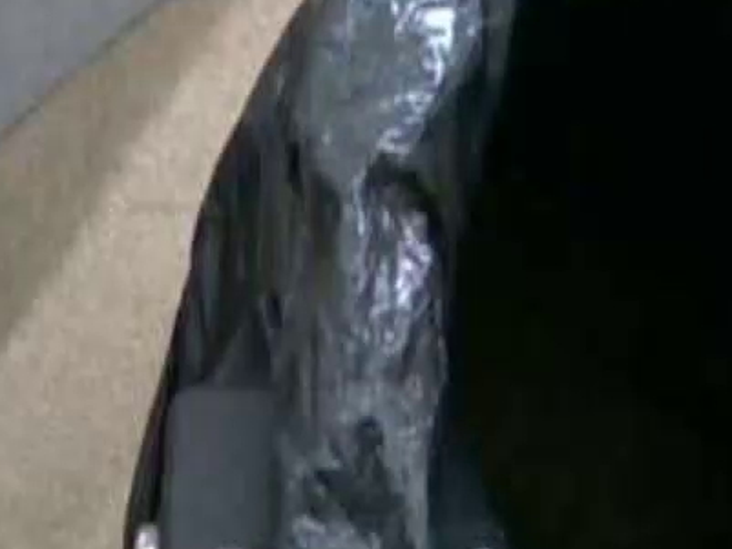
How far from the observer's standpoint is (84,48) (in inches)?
25.06

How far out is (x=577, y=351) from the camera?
9.27 inches

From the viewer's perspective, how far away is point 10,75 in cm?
57.9

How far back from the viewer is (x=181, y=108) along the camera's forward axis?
0.65m

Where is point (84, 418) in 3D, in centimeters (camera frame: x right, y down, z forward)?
(-16.6, 6.4, 50.9)

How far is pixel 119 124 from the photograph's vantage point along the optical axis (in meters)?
0.63

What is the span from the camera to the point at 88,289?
556 mm

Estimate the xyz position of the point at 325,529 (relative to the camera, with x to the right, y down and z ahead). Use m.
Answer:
(-0.004, 0.019, 0.086)

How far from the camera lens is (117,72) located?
0.66 m

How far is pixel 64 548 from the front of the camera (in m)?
0.47

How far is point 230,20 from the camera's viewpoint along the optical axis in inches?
27.70
